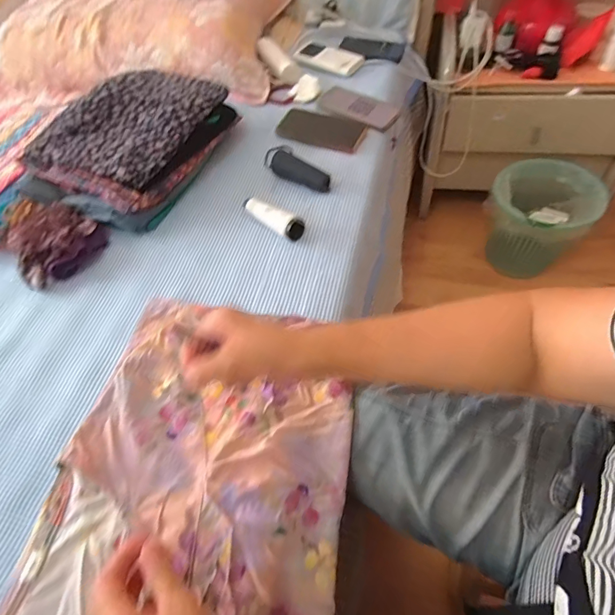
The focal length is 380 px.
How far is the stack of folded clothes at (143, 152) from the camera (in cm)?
64.9
